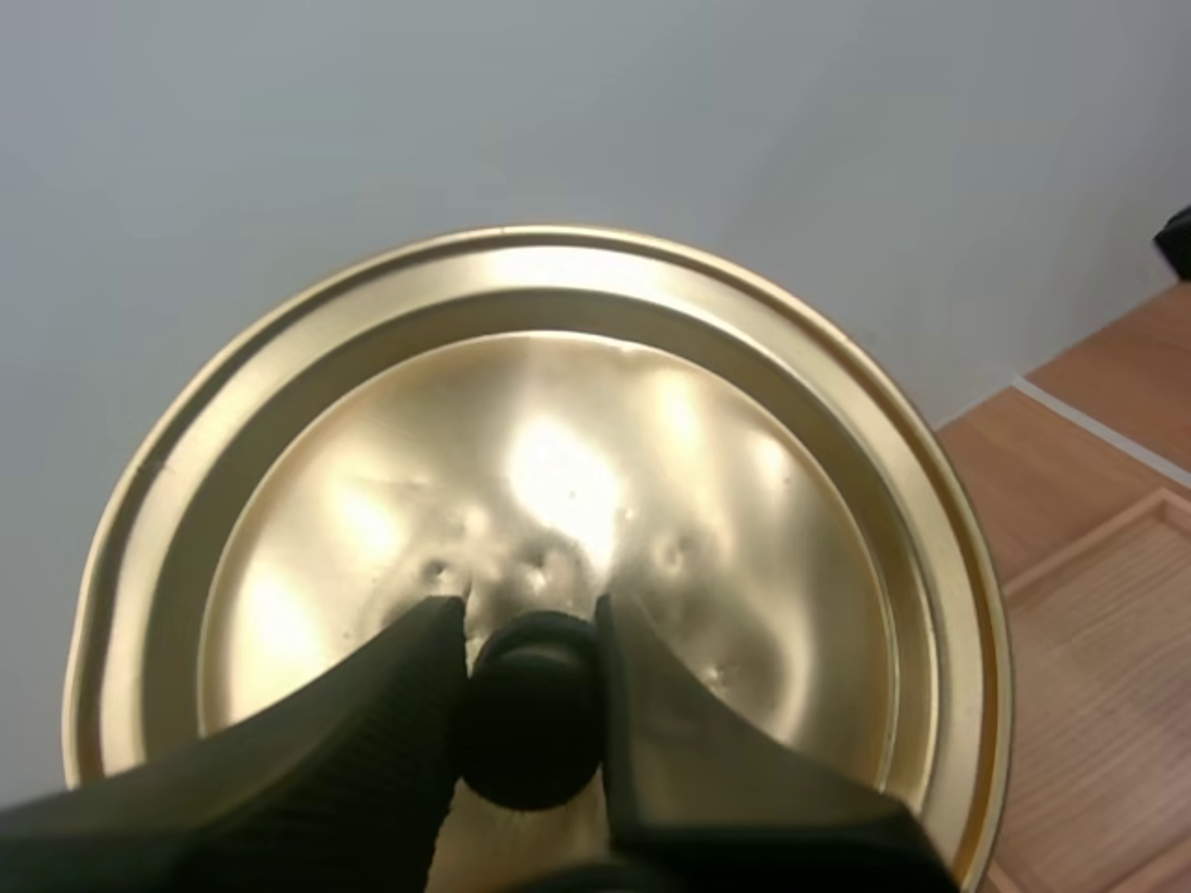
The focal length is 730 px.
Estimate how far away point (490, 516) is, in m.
0.15
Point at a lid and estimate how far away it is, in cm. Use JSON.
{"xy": [518, 419], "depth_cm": 14.9}
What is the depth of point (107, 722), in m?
0.14
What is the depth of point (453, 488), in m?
0.15
